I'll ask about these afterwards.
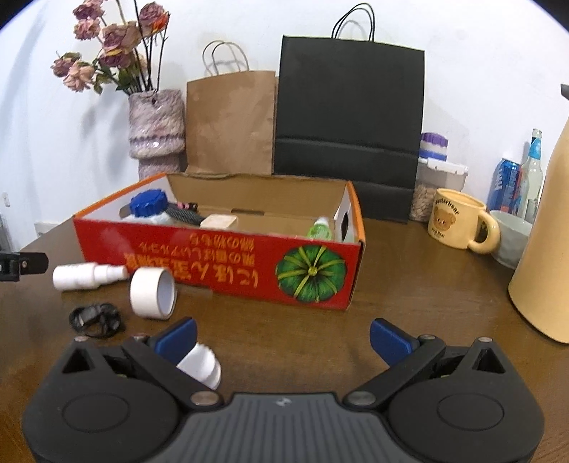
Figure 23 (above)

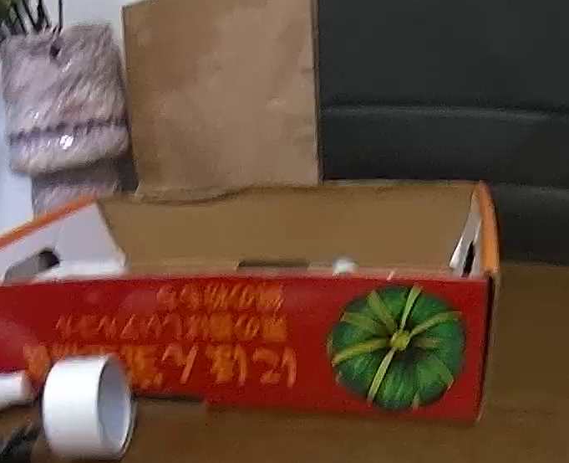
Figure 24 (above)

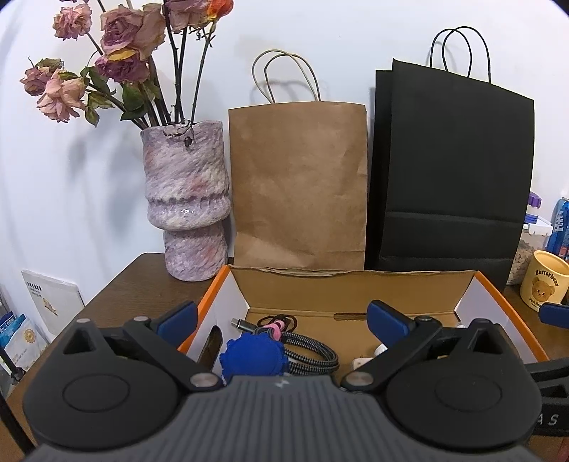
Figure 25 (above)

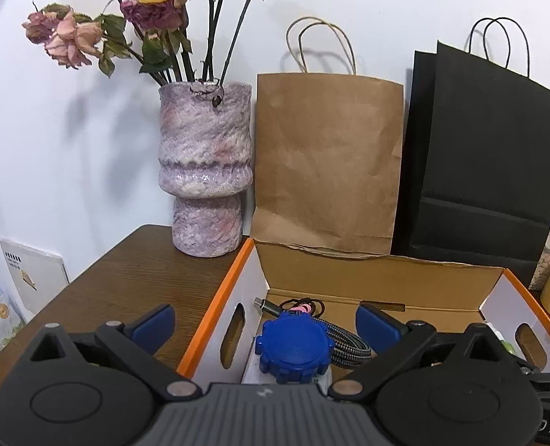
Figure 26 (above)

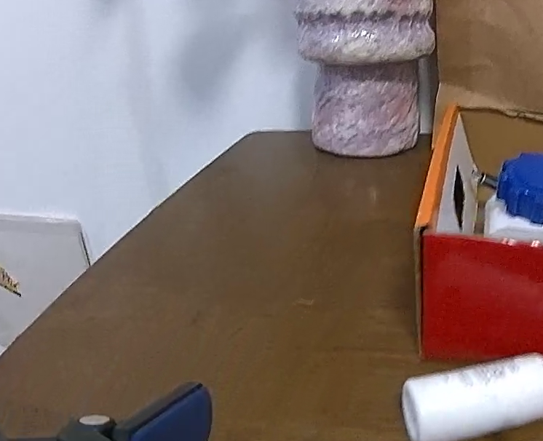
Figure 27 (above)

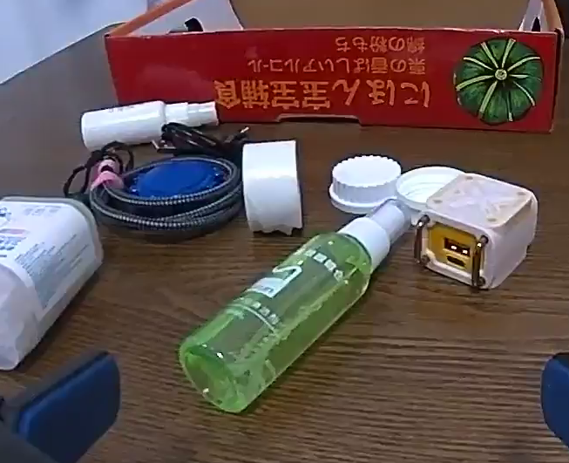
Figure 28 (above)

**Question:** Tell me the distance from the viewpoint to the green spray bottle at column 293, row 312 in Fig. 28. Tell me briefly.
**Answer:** Depth: 23.7 cm.

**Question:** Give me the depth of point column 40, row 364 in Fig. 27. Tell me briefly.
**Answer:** I'd say 28.7 cm.

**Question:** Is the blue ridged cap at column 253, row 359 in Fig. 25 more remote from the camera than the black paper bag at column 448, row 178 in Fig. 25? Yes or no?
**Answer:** no

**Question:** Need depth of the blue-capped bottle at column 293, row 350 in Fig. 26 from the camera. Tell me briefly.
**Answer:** 17.1 cm from the camera.

